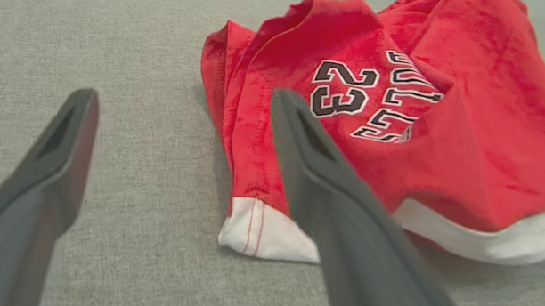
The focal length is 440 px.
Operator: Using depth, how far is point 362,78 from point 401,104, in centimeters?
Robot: 2.5 cm.
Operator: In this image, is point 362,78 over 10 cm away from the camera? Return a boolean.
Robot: True
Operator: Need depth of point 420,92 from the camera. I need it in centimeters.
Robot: 21.3 cm.
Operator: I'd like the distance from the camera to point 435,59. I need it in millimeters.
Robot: 243 mm.
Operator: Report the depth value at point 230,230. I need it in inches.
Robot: 7.7 in.
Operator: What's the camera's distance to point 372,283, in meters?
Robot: 0.070 m.
